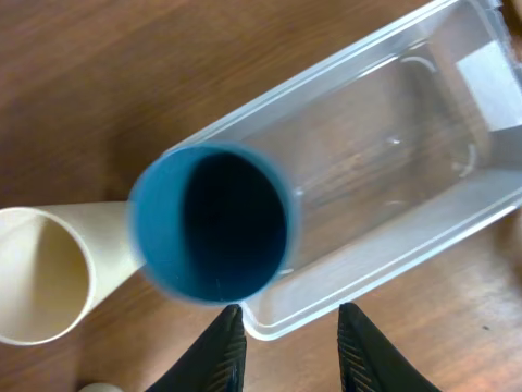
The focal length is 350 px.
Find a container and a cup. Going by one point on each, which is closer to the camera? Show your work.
Container: pixel (408, 132), depth ≈ 39.3 cm
Cup: pixel (40, 257), depth ≈ 29.8 cm
Comparison: 29.8 < 39.3
Closer to the camera: cup
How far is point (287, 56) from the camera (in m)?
0.383
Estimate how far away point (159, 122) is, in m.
0.385
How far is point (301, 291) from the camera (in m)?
0.372
